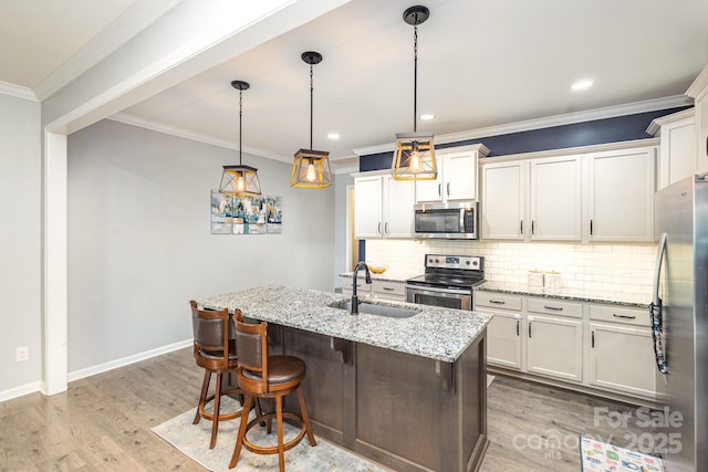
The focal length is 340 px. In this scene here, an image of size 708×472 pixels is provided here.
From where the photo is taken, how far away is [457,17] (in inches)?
78.8

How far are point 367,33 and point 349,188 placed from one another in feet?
14.6

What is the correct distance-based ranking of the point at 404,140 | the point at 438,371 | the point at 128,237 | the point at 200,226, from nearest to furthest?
the point at 438,371 → the point at 404,140 → the point at 128,237 → the point at 200,226

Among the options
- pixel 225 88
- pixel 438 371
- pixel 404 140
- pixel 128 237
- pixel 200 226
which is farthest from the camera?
pixel 200 226

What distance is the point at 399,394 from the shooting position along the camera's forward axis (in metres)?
2.07

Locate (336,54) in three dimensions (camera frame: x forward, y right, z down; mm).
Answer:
(2424, -122, -1295)

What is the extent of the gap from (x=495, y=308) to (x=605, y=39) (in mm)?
2428

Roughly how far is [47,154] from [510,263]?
483 centimetres

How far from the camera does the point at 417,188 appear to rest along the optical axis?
4.31 metres

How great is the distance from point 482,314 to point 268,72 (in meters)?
2.46

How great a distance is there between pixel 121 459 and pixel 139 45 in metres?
2.68

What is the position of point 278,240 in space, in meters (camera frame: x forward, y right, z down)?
(5.66, -1.26, 0.07)

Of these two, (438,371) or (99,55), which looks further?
(99,55)

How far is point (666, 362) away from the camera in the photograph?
204 centimetres

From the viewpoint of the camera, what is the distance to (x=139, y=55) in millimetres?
2111

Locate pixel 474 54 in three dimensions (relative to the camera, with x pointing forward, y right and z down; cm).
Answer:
(242, 86, -129)

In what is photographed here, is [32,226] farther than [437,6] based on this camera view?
Yes

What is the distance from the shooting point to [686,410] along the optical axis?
69.7 inches

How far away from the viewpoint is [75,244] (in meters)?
3.43

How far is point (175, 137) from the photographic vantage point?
4.24 meters

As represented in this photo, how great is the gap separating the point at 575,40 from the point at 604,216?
1.79 m

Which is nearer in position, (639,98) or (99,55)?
(99,55)

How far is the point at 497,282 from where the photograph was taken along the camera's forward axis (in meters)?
4.00
